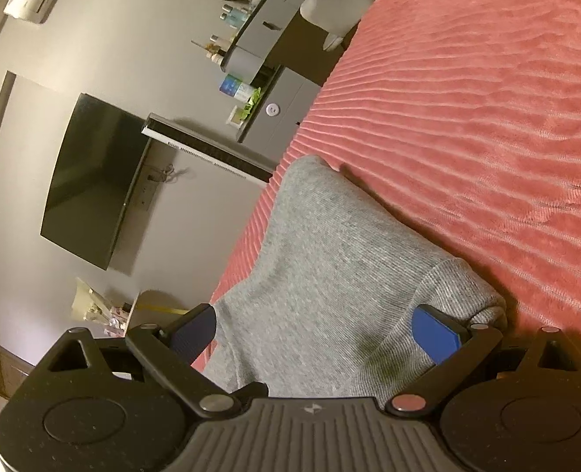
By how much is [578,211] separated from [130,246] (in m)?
2.192

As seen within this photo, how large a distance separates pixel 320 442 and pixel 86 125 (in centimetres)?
203.4

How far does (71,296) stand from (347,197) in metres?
2.442

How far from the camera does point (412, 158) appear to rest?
21.8cm

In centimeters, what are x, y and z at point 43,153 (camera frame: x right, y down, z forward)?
(-155.1, -50.4, 156.4)

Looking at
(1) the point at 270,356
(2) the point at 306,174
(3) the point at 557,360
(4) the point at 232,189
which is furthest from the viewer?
(4) the point at 232,189

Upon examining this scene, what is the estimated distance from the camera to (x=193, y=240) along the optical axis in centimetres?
201.9

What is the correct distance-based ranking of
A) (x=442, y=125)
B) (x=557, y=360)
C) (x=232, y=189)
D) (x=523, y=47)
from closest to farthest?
1. (x=557, y=360)
2. (x=523, y=47)
3. (x=442, y=125)
4. (x=232, y=189)

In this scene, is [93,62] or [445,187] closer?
[445,187]

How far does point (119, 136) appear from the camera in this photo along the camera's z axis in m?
1.619

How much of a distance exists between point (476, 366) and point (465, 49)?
0.781ft

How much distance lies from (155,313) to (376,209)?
7.326 ft

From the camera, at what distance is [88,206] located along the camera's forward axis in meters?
1.726

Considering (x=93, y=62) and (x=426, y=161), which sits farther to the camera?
(x=93, y=62)

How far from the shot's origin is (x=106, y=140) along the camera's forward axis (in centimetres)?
161.4

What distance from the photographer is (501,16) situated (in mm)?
166

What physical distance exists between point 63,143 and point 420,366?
82.72 inches

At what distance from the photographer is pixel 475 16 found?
19.6 cm

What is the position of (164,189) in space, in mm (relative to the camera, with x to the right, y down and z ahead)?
(-759, -276, 1864)

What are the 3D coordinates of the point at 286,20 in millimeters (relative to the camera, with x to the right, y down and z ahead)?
(-33, -933, 1200)

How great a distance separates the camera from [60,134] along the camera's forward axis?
154.8 centimetres

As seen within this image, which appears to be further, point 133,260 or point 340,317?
point 133,260

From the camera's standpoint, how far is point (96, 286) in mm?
1996
